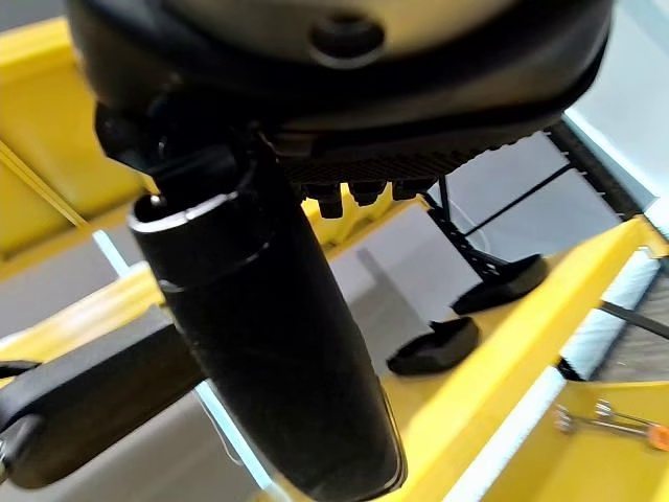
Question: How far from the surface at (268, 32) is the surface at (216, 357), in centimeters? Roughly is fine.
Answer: 6 cm

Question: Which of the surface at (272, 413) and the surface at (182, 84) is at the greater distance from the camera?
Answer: the surface at (272, 413)

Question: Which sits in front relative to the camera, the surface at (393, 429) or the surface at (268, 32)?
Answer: the surface at (268, 32)

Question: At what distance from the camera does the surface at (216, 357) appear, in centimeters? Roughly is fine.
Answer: 7 cm

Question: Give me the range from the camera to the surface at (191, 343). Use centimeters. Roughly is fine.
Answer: 7 cm

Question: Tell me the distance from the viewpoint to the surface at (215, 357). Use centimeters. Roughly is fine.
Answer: 7 cm

